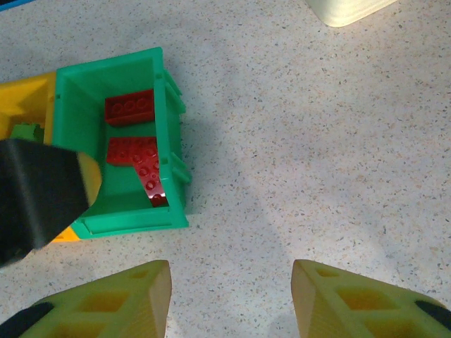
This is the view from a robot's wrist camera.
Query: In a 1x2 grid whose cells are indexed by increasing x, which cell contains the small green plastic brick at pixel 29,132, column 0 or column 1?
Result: Column 0
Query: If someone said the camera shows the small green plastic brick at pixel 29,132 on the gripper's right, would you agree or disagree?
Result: Disagree
